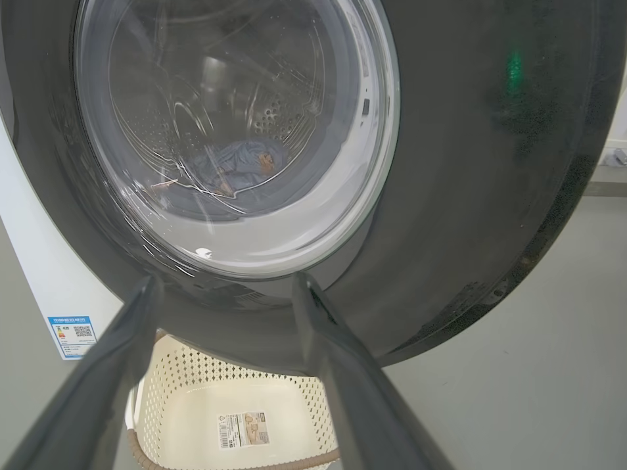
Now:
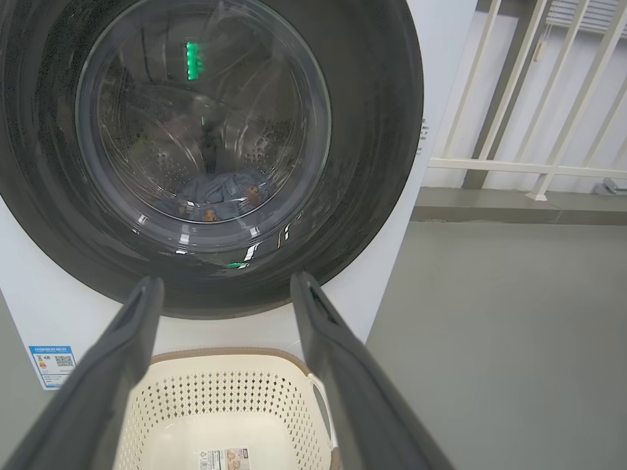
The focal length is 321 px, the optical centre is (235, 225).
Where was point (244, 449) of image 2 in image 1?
[261, 413]
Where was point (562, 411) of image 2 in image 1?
[568, 375]
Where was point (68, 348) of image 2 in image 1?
[86, 318]
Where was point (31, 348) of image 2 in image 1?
[50, 319]
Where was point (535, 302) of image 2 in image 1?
[542, 272]
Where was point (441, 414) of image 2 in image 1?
[451, 378]
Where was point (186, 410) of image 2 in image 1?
[203, 377]
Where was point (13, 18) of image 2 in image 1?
out of view
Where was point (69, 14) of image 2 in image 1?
out of view
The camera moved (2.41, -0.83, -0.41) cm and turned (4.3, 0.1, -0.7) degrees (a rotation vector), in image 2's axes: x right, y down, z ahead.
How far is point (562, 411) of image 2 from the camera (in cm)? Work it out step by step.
In image 1: (568, 375)
Lens distortion: too large to triangulate
Estimated depth ~ 55.9 cm
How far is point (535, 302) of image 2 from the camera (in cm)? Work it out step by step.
In image 1: (542, 272)
Lens distortion: too large to triangulate
Estimated depth ~ 84.2 cm
